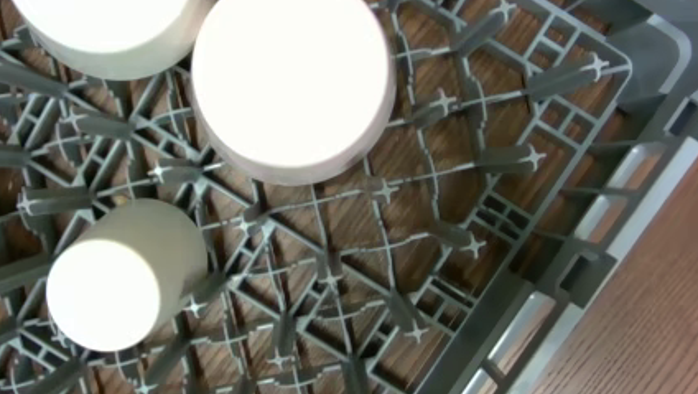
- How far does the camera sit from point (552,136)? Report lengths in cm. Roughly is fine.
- about 36 centimetres
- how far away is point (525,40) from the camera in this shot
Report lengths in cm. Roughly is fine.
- about 36 centimetres
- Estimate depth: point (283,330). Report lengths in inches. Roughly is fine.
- about 13 inches
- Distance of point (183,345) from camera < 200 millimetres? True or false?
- false
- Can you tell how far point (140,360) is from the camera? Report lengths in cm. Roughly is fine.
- about 34 centimetres
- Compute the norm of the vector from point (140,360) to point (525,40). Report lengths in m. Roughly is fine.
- about 0.33 metres
